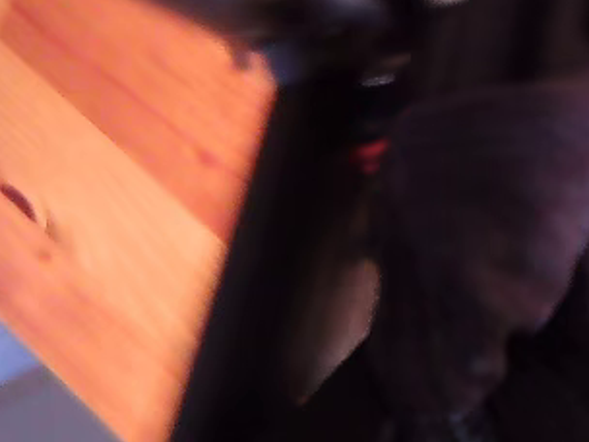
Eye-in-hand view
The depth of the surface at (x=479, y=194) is 106 millimetres.
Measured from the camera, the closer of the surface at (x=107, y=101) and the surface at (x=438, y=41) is the surface at (x=438, y=41).
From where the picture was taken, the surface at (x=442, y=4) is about 115 millimetres away.
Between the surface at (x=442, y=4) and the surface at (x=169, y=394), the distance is 217 millimetres.
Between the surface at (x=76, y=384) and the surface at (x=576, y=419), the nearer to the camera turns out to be the surface at (x=576, y=419).
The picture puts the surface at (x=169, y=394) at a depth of 306 millimetres.
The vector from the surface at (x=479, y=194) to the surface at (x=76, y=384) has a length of 245 millimetres.
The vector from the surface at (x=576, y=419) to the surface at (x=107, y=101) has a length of 215 millimetres.
